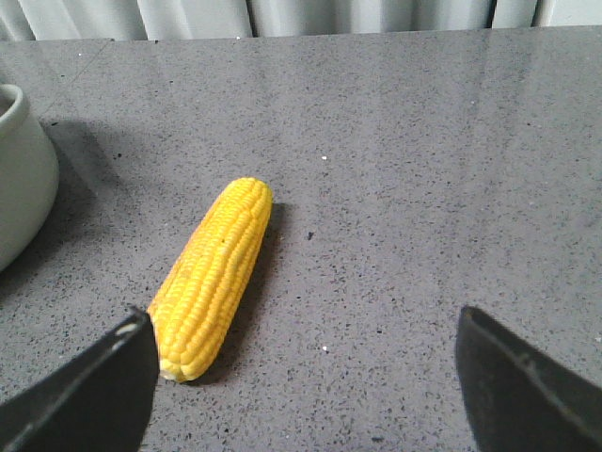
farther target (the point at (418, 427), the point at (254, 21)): point at (254, 21)
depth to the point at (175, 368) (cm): 26.2
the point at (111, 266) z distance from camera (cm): 36.0
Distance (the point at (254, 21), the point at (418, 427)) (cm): 53.9
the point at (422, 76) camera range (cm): 50.6
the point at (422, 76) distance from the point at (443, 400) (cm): 35.6
